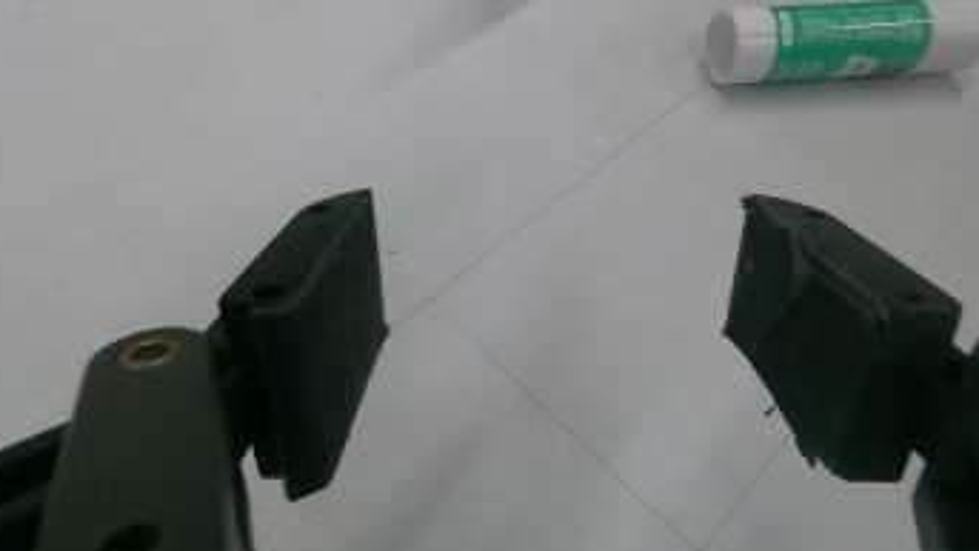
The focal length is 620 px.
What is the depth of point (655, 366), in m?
0.17
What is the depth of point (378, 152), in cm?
19.7
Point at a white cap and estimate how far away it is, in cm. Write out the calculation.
Position in the image: (740, 38)
Edge pixels: (740, 7), (740, 81)
Apparent span = 81 - 7 = 74 px
Real span: about 2.3 cm
Depth = focal length * real span / apparent span = 620 * 2.3 / 74 = 19.3 cm
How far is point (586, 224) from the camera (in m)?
0.19
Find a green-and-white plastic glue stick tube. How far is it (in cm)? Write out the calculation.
Position in the image: (883, 38)
Edge pixels: (849, 4), (852, 76)
Apparent span = sqrt((852 - 849)^2 + (76 - 4)^2) = 72 px
Real span: about 2.3 cm
Depth = focal length * real span / apparent span = 620 * 2.3 / 72 = 19.8 cm
